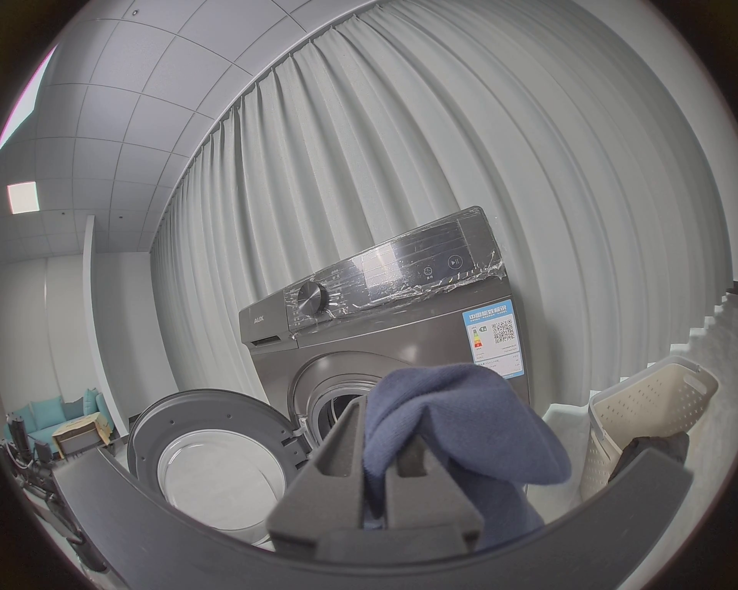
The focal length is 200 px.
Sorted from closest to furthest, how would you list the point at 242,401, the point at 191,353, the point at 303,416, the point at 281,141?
the point at 242,401 < the point at 303,416 < the point at 281,141 < the point at 191,353

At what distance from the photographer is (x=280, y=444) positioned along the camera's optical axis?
37.4cm

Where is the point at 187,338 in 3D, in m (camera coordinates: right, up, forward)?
(-2.224, -0.544, 1.879)

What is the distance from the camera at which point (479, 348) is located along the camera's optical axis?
0.807 ft

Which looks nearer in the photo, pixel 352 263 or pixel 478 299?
pixel 478 299

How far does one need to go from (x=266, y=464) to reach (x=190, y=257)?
223.4 centimetres

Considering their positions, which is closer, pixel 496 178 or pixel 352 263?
pixel 352 263

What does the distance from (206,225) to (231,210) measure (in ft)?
1.478

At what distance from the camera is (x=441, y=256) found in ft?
0.829

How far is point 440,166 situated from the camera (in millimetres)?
762

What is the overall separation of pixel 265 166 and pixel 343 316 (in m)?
1.260

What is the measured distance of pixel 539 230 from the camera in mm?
617

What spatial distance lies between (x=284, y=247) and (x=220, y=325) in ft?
3.293

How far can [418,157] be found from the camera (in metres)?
0.719

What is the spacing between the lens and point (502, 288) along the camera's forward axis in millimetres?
227

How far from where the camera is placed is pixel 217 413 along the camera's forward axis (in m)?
0.319

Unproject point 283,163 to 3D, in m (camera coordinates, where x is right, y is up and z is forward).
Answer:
(-0.539, 0.815, 1.051)

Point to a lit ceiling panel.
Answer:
(21,197)
